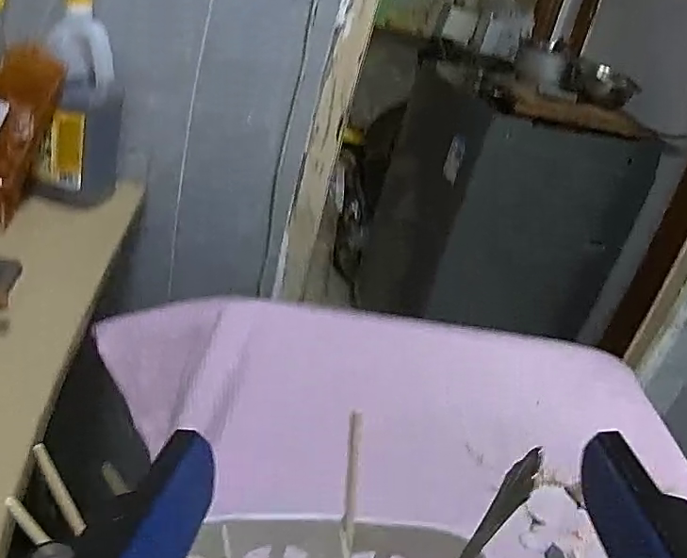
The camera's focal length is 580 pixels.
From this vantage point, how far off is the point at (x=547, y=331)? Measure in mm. ~1470 mm
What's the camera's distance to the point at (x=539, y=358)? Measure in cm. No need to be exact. ~60 cm
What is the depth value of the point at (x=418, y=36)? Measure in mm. ~1855 mm
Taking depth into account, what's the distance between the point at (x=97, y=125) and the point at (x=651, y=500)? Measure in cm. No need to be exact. ~67 cm
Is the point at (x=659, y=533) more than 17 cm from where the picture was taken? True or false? false
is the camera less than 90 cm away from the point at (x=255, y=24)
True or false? true
